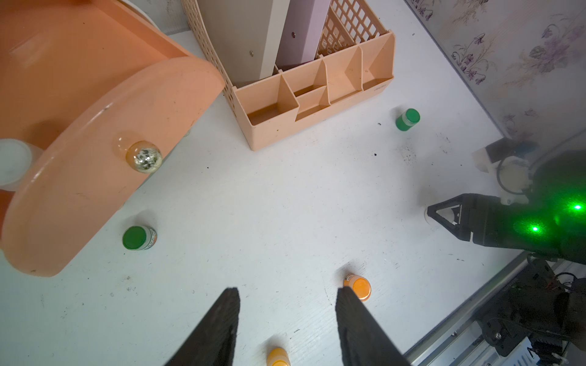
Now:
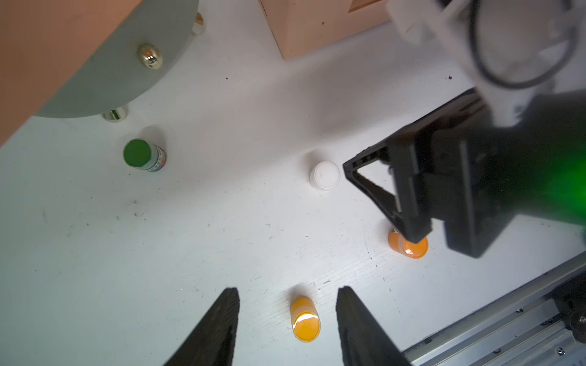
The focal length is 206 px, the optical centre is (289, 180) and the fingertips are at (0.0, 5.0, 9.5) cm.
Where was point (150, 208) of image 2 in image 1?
[142, 282]
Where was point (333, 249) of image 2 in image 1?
[300, 301]
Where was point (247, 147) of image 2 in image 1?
[225, 221]
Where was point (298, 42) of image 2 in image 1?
[261, 141]
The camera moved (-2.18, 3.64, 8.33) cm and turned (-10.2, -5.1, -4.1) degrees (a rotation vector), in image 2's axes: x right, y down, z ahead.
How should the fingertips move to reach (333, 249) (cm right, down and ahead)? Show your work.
Same point in image 1: (300, 301)
Lens distortion: small
With the camera's turn undone = (300, 301) rotated by (10.2, 5.1, 4.1) degrees = (310, 258)
Disparity in x = 310 − 333 = -23 px
Pixels from centre = 310 − 289 = 21 px
Depth = (focal length × move right − pixels from centre × move ahead) / disparity = (206 × (-2.18) − 21 × 8.33) / (-23) = (-449.08 − 174.93) / (-23) = -624.01 / (-23) = 27.1 cm
Right of the camera ≈ 5.8 cm
Down from the camera ≈ 8.6 cm
From the fingertips = (right, down, depth) − fingertips = (5.8, 8.6, 27.1) − (0.0, 5.0, 9.5) = (5.8, 3.6, 17.6) cm
Between the fingers? no
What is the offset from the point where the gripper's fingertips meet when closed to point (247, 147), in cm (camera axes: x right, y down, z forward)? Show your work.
Same point in image 1: (225, 221)
Lens distortion: small, but non-square pixels can throw off triangulation
Estimated depth ≈ 28.0 cm
Right of the camera ≈ -5.6 cm
Down from the camera ≈ -4.2 cm
From the fingertips = (right, down, depth) − fingertips = (-5.6, -4.2, 28.0) − (0.0, 5.0, 9.5) = (-5.6, -9.2, 18.5) cm
Between the fingers? no
